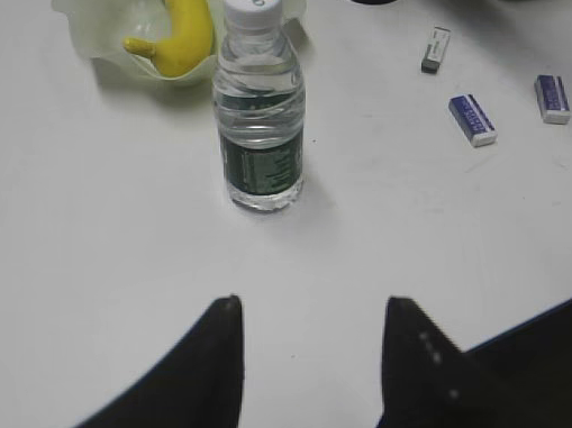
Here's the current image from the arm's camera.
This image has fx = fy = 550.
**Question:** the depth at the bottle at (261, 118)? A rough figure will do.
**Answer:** About 325 mm.

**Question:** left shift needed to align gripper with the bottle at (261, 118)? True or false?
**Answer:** True.

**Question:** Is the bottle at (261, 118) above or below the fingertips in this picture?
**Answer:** Above.

